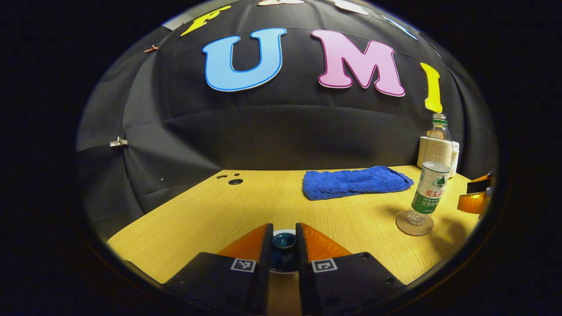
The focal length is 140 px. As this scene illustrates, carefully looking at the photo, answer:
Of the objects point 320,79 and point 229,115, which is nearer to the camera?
point 320,79

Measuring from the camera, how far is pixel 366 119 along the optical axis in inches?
16.10

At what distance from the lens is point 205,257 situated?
0.216ft

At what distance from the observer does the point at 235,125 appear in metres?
0.48

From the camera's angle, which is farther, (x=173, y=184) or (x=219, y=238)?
(x=173, y=184)

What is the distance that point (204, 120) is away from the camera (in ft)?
1.57

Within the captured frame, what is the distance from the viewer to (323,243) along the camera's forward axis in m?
0.10

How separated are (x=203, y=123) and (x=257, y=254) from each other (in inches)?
22.03

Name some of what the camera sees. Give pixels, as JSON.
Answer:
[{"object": "coaster", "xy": [414, 231]}, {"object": "small dark-glazed round teacup lid", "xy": [283, 242]}]

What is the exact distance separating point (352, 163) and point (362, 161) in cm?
4.2

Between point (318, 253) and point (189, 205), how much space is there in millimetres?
368

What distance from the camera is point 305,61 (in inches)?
13.51

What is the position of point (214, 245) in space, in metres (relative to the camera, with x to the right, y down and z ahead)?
(-0.113, 0.161, 0.178)

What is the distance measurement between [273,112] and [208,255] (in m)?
0.46

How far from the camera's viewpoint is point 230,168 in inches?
23.31

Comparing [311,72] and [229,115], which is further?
[229,115]

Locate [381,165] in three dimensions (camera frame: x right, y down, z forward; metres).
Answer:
(0.426, 0.020, 0.486)

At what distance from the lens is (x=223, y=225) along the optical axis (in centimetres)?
23.9
